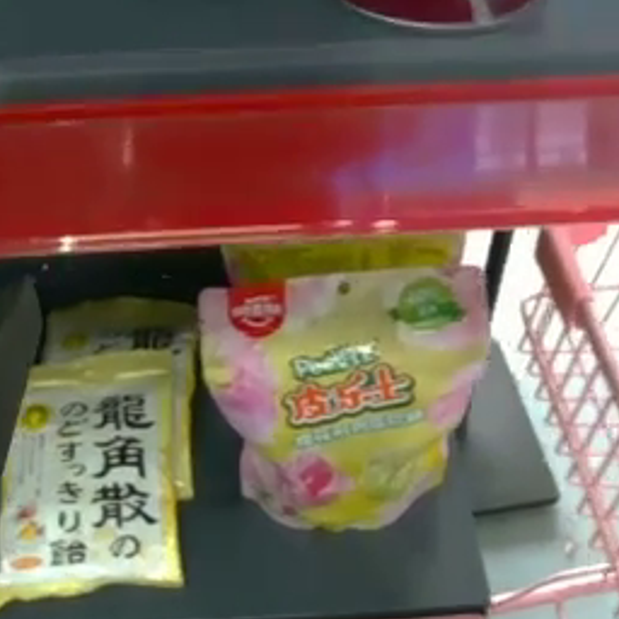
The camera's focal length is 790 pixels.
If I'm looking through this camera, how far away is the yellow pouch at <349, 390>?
48.0 centimetres
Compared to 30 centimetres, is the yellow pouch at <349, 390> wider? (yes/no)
no
